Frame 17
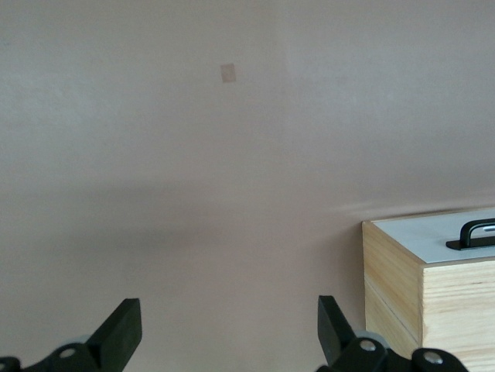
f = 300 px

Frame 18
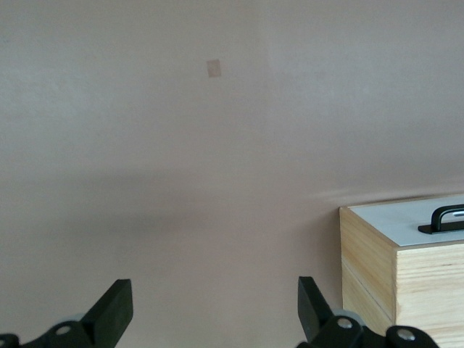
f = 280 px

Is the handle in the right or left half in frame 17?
Right.
